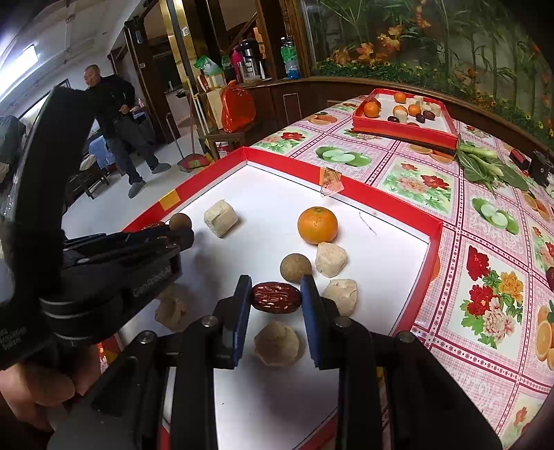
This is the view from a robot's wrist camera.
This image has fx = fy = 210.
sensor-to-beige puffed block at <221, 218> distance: 0.19 m
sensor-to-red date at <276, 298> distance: 0.11 m
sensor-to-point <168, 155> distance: 2.63 m
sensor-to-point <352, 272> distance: 0.16 m
